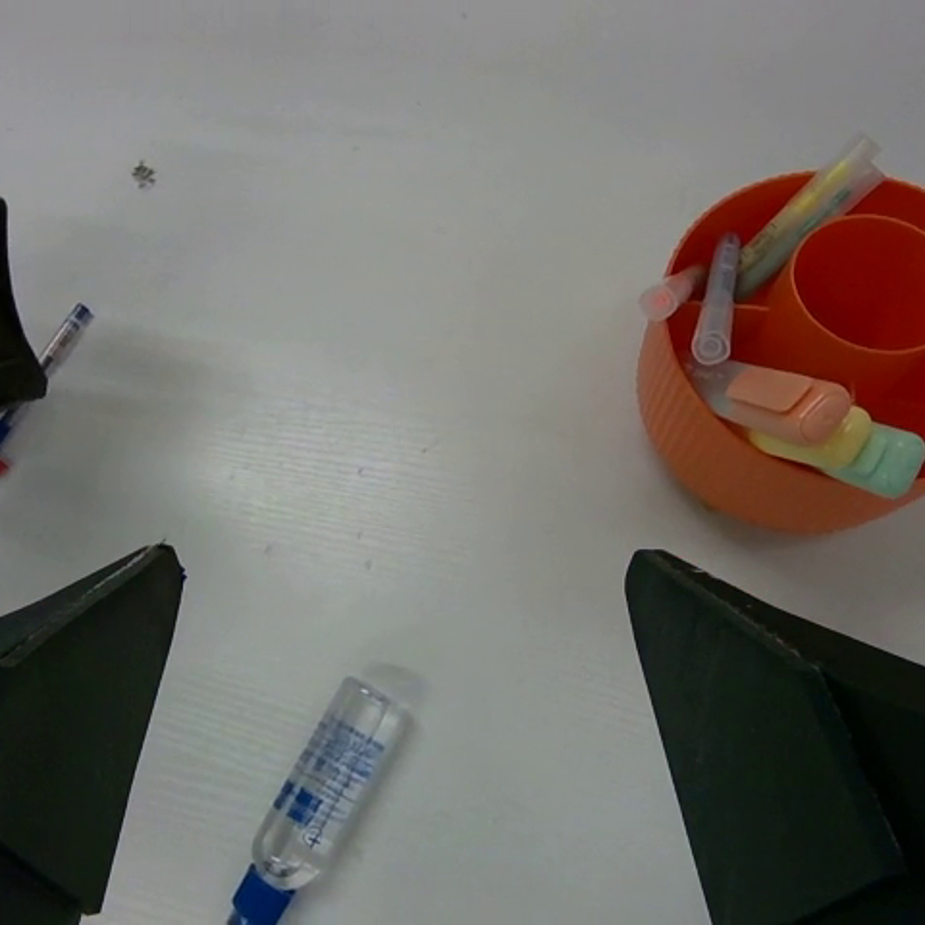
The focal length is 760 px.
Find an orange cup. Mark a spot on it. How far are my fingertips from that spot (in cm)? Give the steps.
Where the fingertips would meet: at (397, 566), depth ≈ 14.9 cm
Orange cup: at (870, 293), depth ≈ 31.4 cm
Ahead = object depth − fingertip depth = 31.4 − 14.9 = 16.5 cm
Right of the fingertips ≈ 19.7 cm
Down from the fingertips ≈ -9.0 cm
Distance = √(ahead² + right² + down²) = √(16.5² + 19.7² + (-9.0)²) = 27.2 cm
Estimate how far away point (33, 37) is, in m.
0.543
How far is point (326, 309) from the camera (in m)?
0.434
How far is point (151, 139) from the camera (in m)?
0.496
